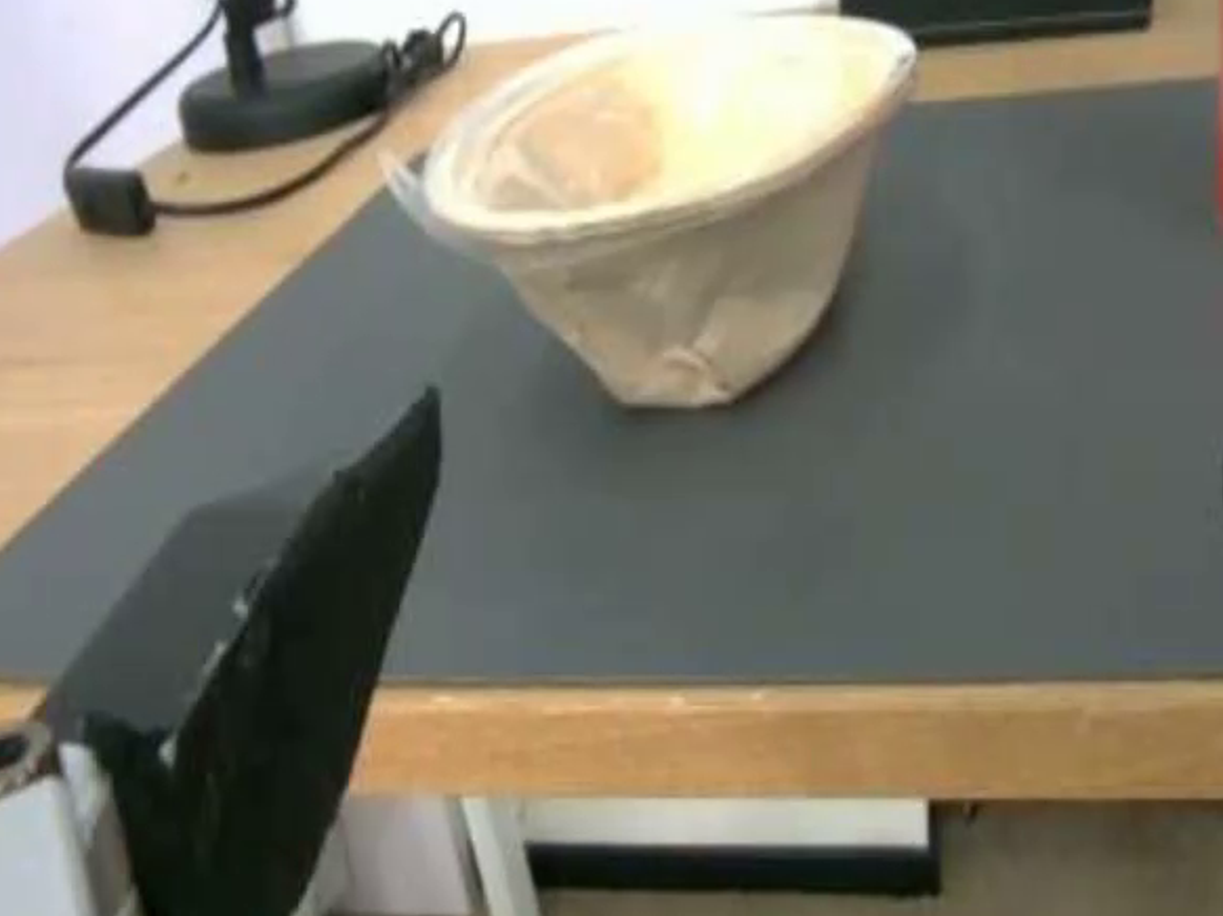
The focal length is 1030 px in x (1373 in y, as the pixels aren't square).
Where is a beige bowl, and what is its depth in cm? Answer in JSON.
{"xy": [671, 225], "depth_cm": 26.6}
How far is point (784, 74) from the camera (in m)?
0.409
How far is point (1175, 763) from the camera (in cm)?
22.6
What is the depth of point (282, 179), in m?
0.604
